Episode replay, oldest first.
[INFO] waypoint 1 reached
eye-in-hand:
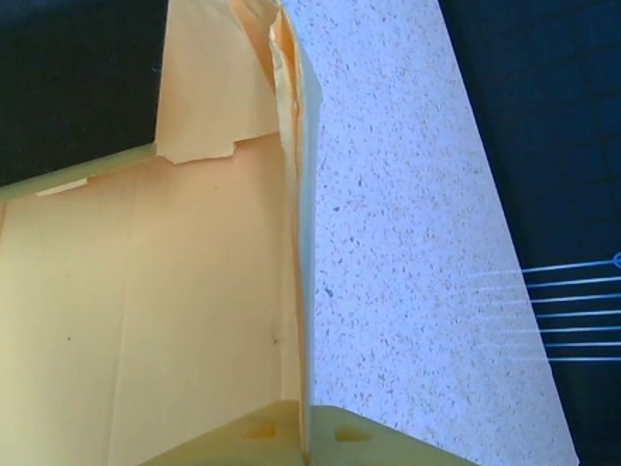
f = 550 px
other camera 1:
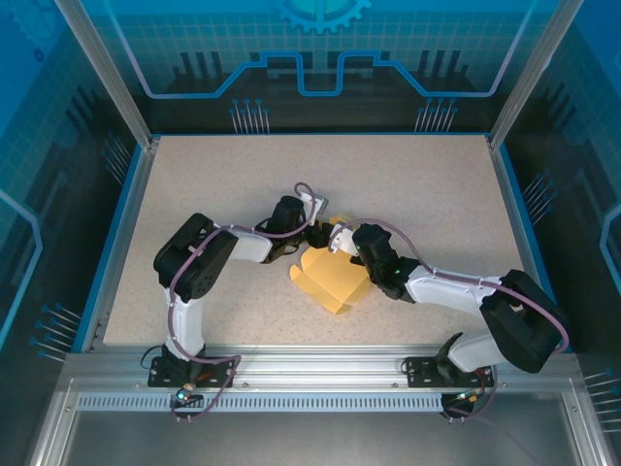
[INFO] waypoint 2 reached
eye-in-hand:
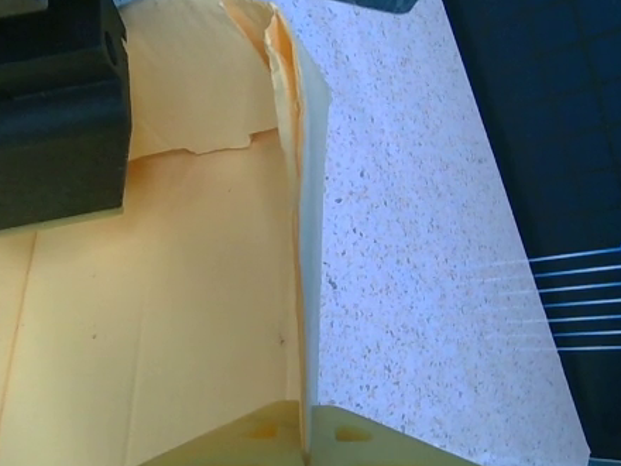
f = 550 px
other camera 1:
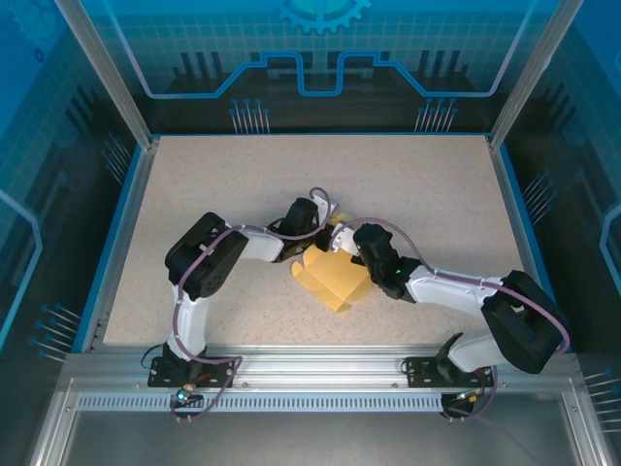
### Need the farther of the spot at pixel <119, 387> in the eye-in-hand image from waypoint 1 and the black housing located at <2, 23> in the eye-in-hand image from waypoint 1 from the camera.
The spot at pixel <119, 387> in the eye-in-hand image from waypoint 1

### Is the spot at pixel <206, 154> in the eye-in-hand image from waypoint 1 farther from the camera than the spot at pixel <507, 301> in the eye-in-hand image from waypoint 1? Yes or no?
No

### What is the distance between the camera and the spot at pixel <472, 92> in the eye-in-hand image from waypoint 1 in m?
~0.511 m

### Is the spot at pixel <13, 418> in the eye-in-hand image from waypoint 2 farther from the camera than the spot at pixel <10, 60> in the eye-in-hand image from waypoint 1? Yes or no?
Yes

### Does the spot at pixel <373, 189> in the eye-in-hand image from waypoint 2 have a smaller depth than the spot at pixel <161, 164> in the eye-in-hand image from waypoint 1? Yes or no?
No

